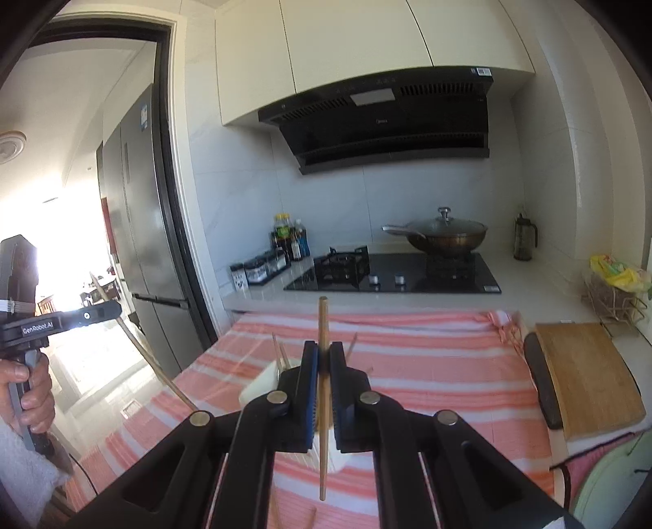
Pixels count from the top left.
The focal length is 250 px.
Q1. How far off is point (306, 173) from whoever took this picture?
A1. 45.1 inches

Q2. What is the true 3D distance from point (266, 311) to point (388, 300)?
A2. 16.4 inches

Q3. distance from point (299, 223) to point (109, 328)?
A3. 165.7 inches

